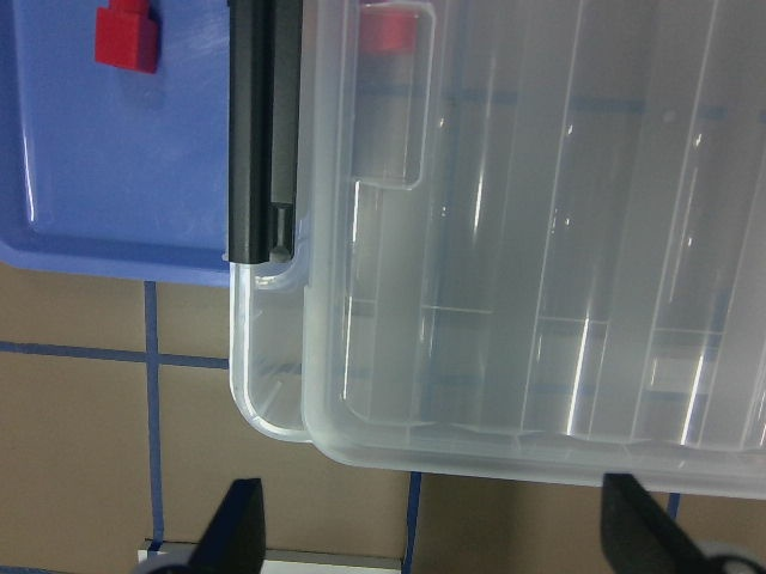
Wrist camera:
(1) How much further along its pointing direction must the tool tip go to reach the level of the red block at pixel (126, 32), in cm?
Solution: about 25.9 cm
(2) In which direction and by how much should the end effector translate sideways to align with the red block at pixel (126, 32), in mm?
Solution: left by 200 mm
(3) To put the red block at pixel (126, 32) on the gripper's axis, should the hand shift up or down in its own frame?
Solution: up
